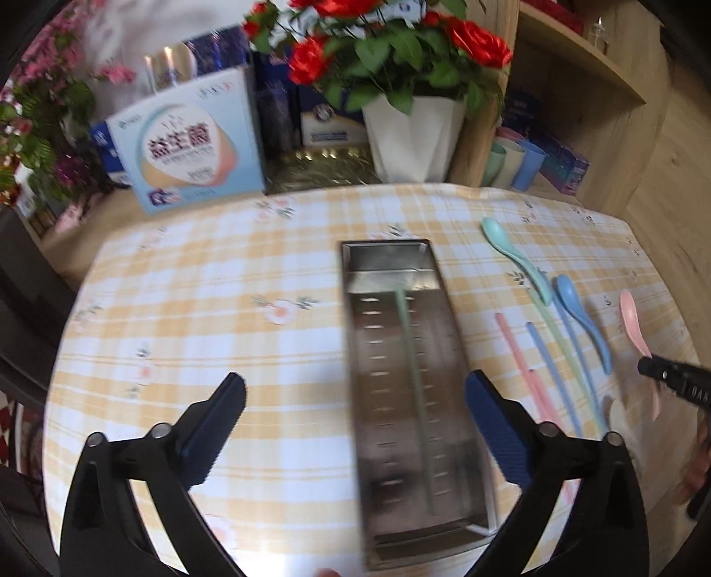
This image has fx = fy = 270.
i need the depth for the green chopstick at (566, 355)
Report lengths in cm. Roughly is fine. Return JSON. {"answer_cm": 24}
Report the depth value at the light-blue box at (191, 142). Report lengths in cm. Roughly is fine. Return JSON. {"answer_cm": 35}
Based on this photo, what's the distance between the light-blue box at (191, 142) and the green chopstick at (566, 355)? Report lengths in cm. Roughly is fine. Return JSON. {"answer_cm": 62}
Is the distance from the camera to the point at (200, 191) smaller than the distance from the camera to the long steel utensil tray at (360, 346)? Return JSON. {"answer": false}
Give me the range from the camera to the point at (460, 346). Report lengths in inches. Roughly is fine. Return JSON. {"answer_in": 10}
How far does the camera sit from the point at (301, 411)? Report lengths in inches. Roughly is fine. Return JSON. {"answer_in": 8}
